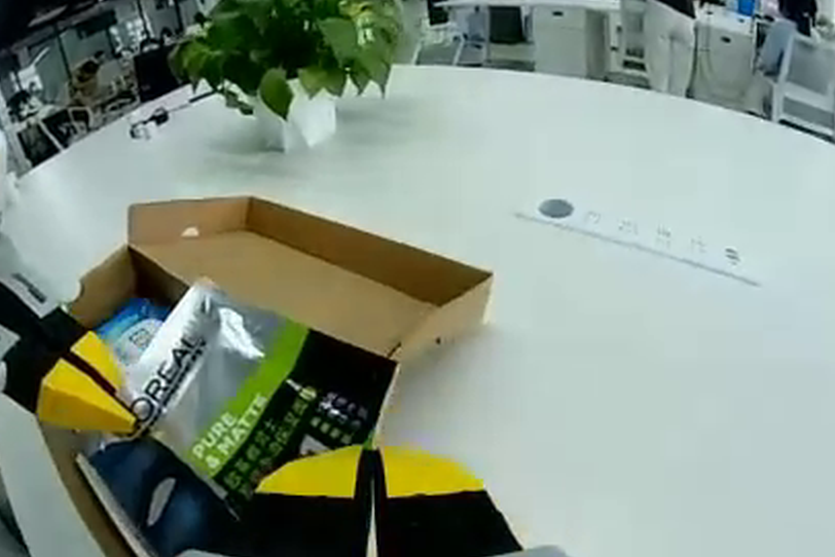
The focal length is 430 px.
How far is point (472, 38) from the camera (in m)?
4.23
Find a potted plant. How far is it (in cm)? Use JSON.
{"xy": [282, 48], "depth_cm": 58.2}
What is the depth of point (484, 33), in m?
4.17
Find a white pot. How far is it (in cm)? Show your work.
Pixel: (311, 122)
Endpoints: (259, 132), (334, 102)
Size in pixels = √((334 − 259)² + (132 − 102)²) = 81 px
True size ≈ 14.2 cm
Depth = focal length × true size / size in pixels = 430 × 14.2 / 81 = 75.4 cm
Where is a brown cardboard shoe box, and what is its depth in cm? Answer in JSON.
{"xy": [389, 296], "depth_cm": 35.5}
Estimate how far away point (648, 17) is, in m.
1.85
